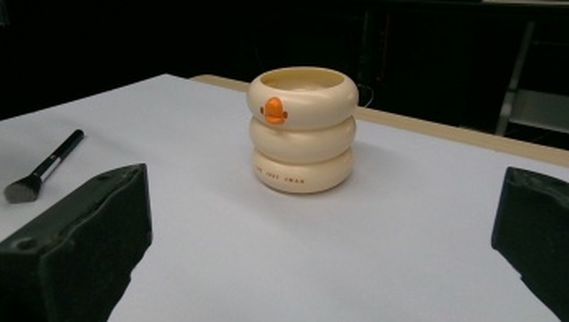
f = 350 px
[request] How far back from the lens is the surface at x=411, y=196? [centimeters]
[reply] About 32.1 centimeters from the camera.
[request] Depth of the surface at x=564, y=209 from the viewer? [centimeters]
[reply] Approximately 6.7 centimeters.
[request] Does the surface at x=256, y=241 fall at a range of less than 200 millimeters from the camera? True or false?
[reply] False
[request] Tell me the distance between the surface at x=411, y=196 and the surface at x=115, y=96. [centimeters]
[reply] The distance is about 51.3 centimeters.
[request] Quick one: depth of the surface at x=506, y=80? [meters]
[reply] Maybe 1.464 meters.
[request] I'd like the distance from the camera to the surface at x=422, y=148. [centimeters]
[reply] Around 40.4 centimeters.
